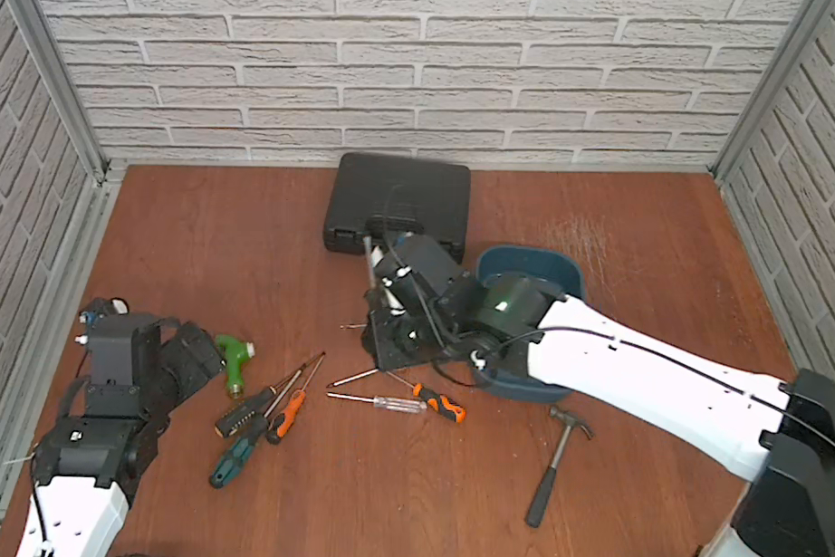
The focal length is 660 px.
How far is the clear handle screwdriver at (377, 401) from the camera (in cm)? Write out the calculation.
True span ≈ 14.3 cm
Endpoints: (327, 393), (427, 409)
Apparent span = √((427 − 327)² + (409 − 393)²) = 101 px
Depth = focal length × true span / apparent span = 660 × 14.3 / 101 = 93.4 cm
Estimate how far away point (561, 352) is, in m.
0.521
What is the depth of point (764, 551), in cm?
48.9
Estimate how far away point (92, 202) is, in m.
1.231
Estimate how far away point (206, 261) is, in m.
1.097
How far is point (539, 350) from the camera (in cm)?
53.0
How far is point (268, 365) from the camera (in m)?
0.967
